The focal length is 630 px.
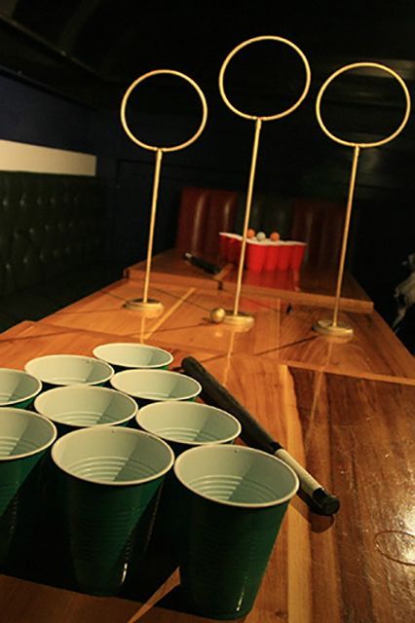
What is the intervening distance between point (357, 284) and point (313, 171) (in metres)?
2.24

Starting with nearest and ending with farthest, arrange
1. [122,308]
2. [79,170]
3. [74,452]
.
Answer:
1. [74,452]
2. [122,308]
3. [79,170]

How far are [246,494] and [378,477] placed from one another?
308 millimetres

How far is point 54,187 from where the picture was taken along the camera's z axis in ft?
12.4

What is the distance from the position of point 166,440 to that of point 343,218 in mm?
3783

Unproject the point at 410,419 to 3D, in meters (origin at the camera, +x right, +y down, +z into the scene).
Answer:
(0.37, 0.20, 1.15)

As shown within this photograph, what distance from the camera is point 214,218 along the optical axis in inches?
171

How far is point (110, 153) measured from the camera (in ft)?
16.3

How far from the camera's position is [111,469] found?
0.69 m

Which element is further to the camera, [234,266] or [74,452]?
[234,266]

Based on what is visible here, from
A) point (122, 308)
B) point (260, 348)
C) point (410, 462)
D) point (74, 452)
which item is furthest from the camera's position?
point (122, 308)

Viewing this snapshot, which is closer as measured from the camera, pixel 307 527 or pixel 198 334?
pixel 307 527

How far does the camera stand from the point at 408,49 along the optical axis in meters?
4.36

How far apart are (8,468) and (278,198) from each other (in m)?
3.88

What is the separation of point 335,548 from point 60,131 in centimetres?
424

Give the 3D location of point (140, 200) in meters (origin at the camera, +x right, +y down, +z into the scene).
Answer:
(-0.53, -0.89, 5.01)

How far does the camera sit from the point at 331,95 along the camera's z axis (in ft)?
15.1

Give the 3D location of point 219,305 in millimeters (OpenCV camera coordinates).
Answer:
(40, -21, 2051)

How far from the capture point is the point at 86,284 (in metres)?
3.77

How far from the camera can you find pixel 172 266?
2.69 m

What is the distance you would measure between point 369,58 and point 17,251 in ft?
9.30

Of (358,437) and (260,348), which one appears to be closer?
(358,437)

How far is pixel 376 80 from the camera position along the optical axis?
14.8 feet
